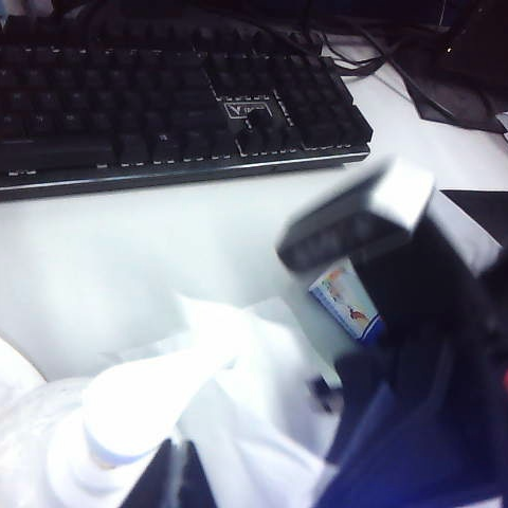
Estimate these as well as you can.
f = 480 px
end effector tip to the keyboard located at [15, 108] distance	27.7 centimeters
